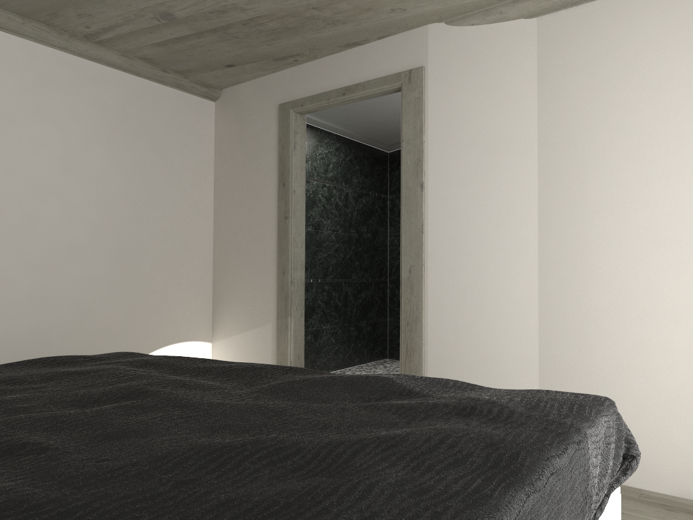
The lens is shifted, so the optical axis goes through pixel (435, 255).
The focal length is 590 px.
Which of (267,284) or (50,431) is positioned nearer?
(50,431)

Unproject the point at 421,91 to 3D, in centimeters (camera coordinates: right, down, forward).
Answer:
(-9, -109, 391)

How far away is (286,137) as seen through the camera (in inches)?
186

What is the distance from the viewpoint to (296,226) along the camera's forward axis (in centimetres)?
470

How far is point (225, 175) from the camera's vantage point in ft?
17.2

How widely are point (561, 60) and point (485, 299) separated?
4.91ft

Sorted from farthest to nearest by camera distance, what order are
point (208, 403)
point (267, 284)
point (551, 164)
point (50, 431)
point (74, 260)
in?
point (267, 284) → point (74, 260) → point (551, 164) → point (208, 403) → point (50, 431)

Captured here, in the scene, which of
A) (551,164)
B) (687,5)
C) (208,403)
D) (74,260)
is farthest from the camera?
(74,260)

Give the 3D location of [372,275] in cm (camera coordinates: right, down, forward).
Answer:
(-81, 25, 767)

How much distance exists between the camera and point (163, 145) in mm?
4872

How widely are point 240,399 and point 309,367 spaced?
499 cm

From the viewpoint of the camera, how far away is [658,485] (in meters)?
3.08

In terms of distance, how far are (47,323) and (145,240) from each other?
37.6 inches

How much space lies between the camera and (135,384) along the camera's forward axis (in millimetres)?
1762

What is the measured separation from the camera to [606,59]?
3311mm

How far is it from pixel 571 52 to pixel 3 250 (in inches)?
148

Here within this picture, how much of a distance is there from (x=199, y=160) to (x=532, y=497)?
492 centimetres

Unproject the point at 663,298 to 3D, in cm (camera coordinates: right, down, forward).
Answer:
(119, 22, 309)

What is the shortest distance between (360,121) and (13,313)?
3813 millimetres

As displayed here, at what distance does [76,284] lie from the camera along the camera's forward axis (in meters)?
4.21

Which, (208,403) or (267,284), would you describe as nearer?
(208,403)

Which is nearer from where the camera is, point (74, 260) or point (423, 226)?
point (423, 226)

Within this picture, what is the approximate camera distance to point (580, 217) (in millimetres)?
3376
